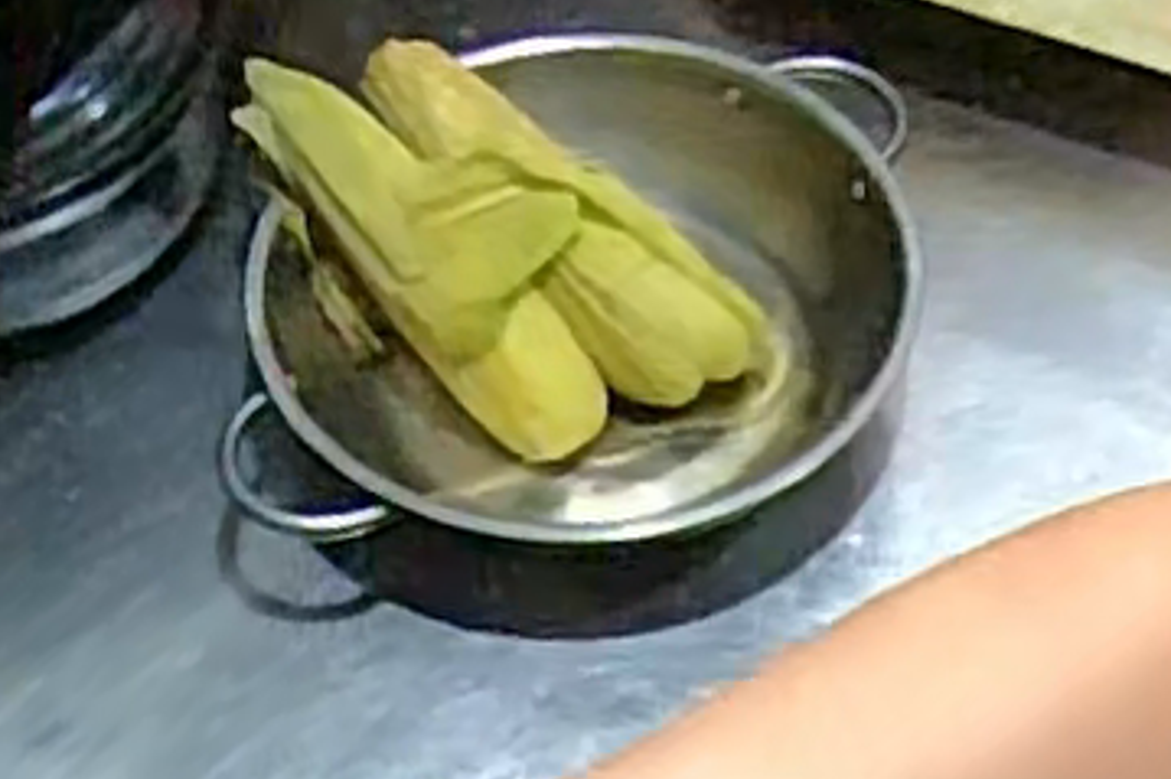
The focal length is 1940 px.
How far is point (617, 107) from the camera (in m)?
0.772
